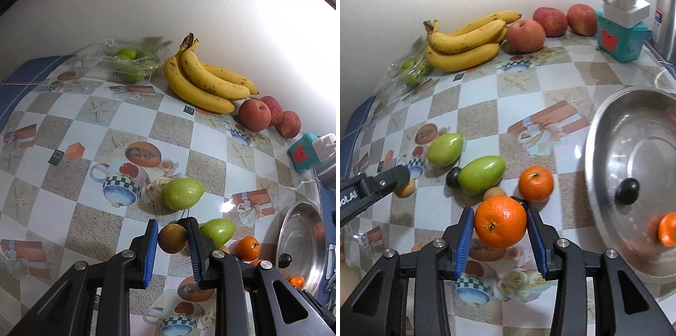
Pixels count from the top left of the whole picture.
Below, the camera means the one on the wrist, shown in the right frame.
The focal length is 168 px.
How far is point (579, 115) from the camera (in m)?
0.189
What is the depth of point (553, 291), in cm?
13.6
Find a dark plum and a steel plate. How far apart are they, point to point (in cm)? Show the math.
Dark plum: pixel (453, 177), depth ≈ 19.4 cm
Steel plate: pixel (636, 134), depth ≈ 15.6 cm
Offset across the image ≈ 23.5 cm
Depth offset = 19.4 - 15.6 = 3.8 cm
Straight-line distance = √(offset across the image² + depth offset²) = √(23.5² + 3.8²) = 23.8 cm
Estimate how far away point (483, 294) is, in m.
0.156
